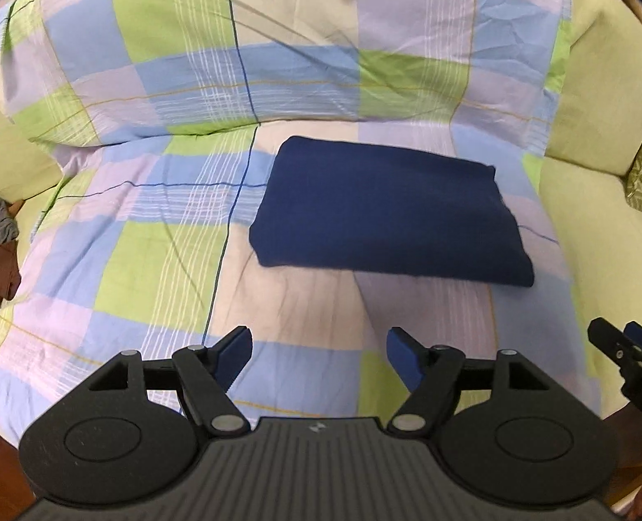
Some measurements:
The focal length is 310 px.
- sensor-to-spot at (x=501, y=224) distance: 35 centimeters
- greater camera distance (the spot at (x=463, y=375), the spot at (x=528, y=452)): the spot at (x=463, y=375)
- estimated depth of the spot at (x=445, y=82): 39 centimeters
